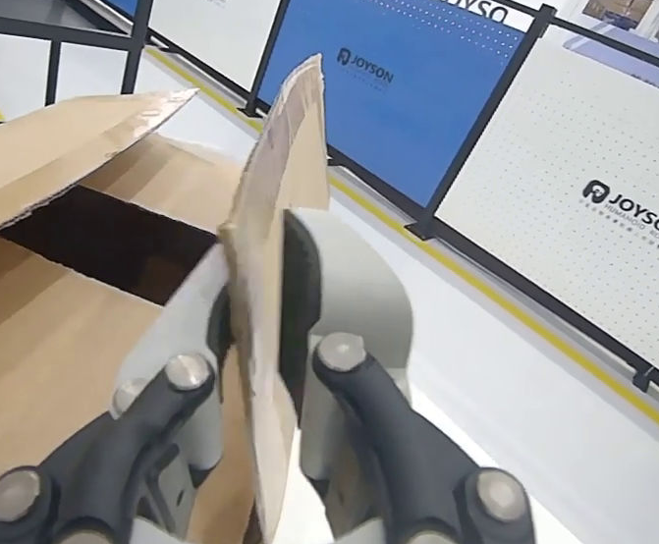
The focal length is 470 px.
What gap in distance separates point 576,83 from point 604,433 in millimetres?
1392

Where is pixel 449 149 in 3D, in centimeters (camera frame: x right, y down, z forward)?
(59.5, -59.2, 247.9)

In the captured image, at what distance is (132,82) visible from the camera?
0.872m

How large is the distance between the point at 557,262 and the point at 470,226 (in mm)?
431

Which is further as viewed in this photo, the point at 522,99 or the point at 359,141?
the point at 359,141

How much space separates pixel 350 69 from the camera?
271.5 cm

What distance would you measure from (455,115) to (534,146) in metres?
0.419

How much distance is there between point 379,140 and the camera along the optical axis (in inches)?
106.89

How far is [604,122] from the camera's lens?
204.2 cm

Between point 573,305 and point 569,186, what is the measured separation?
0.540 metres

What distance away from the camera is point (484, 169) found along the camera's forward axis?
2.392 m

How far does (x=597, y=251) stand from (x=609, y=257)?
0.164 feet

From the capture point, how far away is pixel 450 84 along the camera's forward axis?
240.2 centimetres

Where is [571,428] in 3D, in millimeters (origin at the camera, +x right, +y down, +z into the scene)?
(778, 527, 1685)

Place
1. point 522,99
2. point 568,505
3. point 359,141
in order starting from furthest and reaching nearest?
1. point 359,141
2. point 522,99
3. point 568,505

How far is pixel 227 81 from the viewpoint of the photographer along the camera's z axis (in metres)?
3.165

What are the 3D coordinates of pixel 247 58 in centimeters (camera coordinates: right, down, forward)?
(-56.8, -137.9, 302.9)

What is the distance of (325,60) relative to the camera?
2802 millimetres

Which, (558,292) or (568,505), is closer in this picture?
(568,505)

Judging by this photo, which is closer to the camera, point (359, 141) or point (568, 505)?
point (568, 505)

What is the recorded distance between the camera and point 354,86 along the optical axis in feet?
8.942

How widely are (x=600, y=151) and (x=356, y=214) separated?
1.091 meters

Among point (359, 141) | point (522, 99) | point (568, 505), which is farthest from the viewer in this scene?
point (359, 141)
